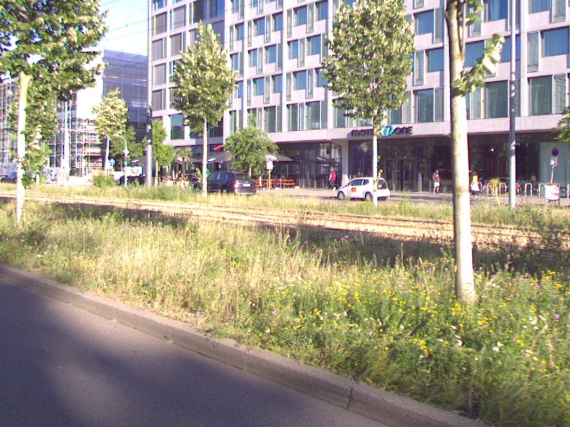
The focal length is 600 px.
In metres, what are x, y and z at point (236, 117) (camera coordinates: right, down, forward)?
(-3.82, -7.56, 48.14)

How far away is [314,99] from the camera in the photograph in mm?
50814

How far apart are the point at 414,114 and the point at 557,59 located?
36.8ft

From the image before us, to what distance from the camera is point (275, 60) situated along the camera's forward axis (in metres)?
54.1

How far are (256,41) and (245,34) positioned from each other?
1797mm

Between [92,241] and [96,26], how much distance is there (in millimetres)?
5375

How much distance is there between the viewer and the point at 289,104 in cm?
5317

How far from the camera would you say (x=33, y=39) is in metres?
12.8

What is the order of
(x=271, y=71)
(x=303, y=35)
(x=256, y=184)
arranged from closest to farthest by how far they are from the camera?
(x=256, y=184), (x=303, y=35), (x=271, y=71)

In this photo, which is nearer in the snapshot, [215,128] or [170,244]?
[170,244]

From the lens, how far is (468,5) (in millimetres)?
4648

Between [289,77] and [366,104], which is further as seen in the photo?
[289,77]

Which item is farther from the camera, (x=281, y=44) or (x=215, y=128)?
(x=281, y=44)

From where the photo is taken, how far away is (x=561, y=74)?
34.8 m

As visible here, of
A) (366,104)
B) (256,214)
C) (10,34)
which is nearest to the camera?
(10,34)

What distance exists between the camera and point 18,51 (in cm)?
1194

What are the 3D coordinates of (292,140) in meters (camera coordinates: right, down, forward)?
(0.78, -6.37, 52.82)

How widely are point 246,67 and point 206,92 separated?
32.9 meters

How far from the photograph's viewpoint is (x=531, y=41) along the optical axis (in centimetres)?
3602

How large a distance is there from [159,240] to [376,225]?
643 centimetres

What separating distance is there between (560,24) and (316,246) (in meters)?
32.1

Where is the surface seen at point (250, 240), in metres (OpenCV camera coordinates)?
(-0.52, 0.39, 9.35)

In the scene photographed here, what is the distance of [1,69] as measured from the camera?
11758mm
